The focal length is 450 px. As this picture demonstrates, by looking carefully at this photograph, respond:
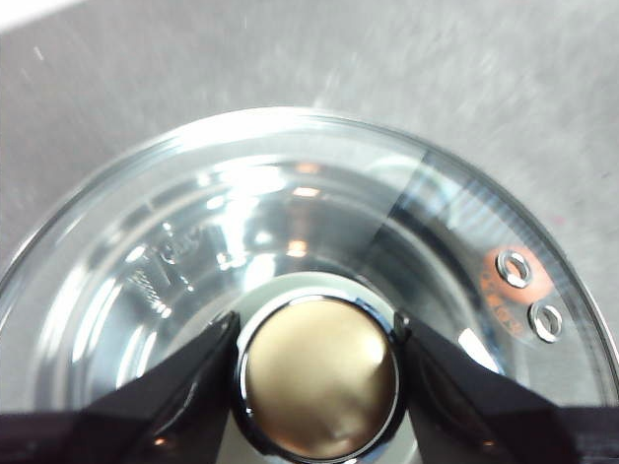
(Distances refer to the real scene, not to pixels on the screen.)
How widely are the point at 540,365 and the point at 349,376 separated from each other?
111 mm

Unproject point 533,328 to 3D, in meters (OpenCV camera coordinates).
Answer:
(0.090, 0.039, 0.179)

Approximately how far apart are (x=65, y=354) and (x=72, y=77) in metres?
0.392

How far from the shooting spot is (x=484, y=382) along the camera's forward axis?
87 millimetres

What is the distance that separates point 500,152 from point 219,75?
0.309 meters

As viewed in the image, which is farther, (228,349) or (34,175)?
(34,175)

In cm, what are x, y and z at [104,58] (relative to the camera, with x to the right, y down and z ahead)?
(-21.6, -18.4, 48.0)

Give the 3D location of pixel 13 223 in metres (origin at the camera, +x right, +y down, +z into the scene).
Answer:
(-0.254, -0.008, 0.391)

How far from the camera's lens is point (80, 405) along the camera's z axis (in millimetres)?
168

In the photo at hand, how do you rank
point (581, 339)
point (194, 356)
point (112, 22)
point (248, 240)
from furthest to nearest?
1. point (112, 22)
2. point (248, 240)
3. point (581, 339)
4. point (194, 356)

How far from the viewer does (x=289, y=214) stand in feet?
0.672

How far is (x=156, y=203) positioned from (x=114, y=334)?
0.056 m

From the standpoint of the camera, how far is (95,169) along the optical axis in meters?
0.418

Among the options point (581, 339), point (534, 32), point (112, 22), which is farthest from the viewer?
point (534, 32)

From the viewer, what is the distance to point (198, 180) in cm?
18.5

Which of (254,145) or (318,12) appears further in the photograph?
(318,12)

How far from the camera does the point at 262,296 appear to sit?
12.5cm

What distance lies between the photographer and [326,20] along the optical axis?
1.759 feet

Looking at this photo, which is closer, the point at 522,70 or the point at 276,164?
the point at 276,164

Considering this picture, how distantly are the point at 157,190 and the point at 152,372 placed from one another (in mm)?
102

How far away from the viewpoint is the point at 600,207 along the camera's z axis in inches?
17.67

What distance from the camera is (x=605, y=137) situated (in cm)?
49.0

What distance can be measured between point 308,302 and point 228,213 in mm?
94
